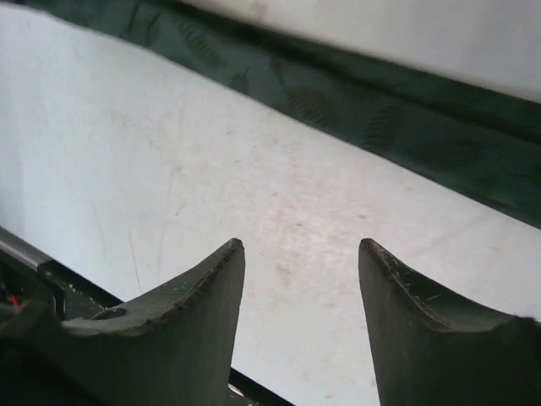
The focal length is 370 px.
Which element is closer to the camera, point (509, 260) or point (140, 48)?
point (509, 260)

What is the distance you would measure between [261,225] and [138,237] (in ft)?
0.409

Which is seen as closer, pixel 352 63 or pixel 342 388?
pixel 352 63

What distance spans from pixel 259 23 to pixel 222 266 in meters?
0.171

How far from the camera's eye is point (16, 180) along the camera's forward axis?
0.388 m

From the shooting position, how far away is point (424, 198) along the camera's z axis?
0.200 metres

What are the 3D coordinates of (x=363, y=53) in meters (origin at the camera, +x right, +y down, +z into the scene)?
(0.052, -0.083, 0.199)

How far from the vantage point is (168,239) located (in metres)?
0.305

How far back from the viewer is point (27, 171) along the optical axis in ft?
1.230

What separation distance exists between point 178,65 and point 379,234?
0.179m

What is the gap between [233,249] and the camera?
13.3 cm

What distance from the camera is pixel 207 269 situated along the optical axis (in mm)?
112

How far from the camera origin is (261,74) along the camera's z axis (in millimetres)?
227

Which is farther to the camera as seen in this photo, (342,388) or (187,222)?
(187,222)

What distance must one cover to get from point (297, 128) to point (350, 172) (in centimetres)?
4.3

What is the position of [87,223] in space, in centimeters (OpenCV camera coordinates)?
(-16.8, 1.9, 35.0)

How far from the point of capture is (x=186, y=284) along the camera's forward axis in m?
0.099

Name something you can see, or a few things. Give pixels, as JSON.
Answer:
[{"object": "tie", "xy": [447, 135]}]
